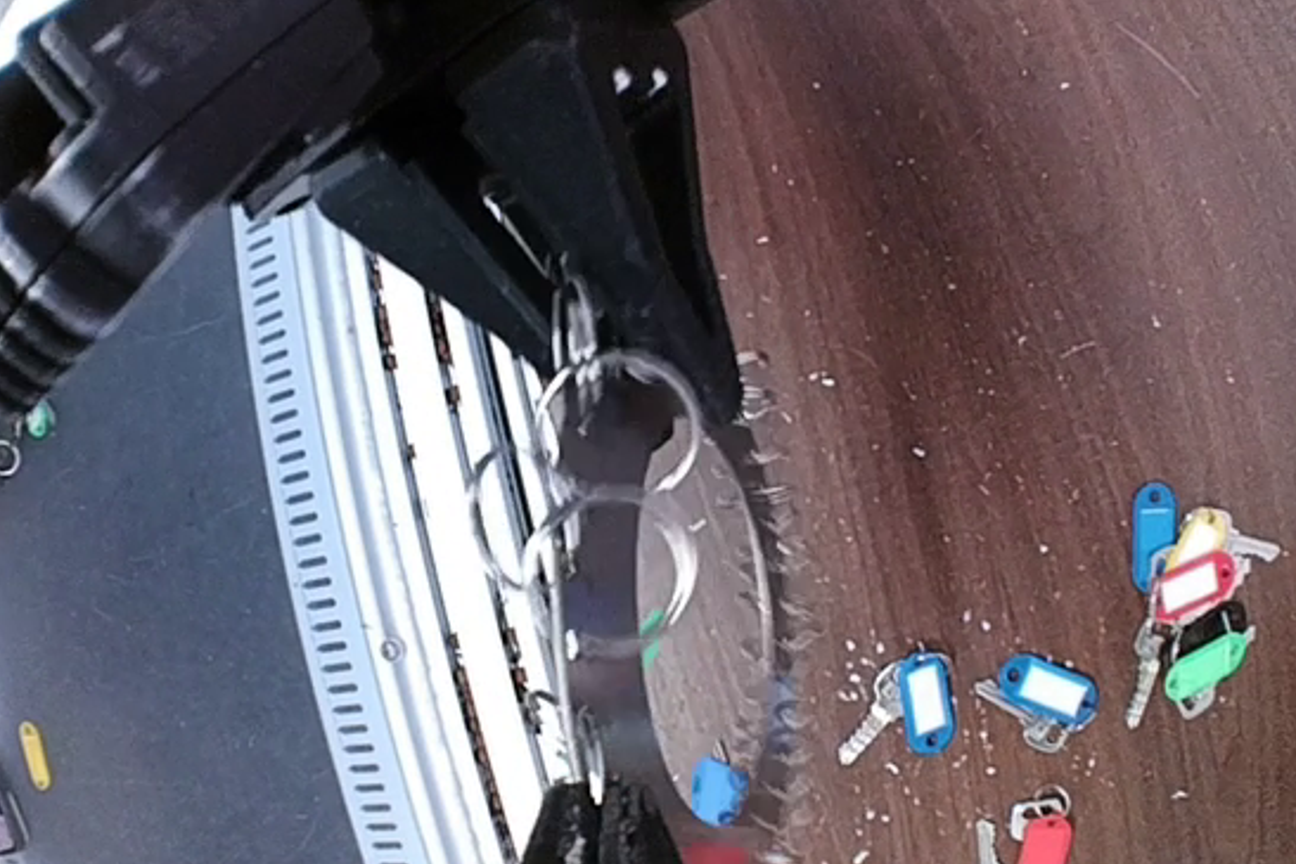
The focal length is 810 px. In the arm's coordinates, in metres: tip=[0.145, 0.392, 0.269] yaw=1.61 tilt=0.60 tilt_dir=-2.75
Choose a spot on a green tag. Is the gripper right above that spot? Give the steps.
Green tag: at (1211, 663)
Spot straight below the gripper: (733, 594)
Error right in the picture ≈ 0.225 m
Error up in the picture ≈ -0.050 m
Picture right, in the arm's axes = (cos(yaw), sin(yaw)) = (cos(1.61), sin(1.61)) = (-0.039, 0.999)
Picture up, in the arm's axes = (-sin(yaw), cos(yaw)) = (-0.999, -0.039)
Move = error right × picture right + error up × picture up = 0.225 × (-0.039, 0.999) + (-0.050) × (-0.999, -0.039) = (0.041, 0.227) m
New position = tip + move = (0.145, 0.392) + (0.041, 0.227) = (0.186, 0.619) m
Distance to move = √(0.041² + 0.227²) = 0.231 m
Lined up (within 0.02 m)? 0.231 ≥ 0.02, so no
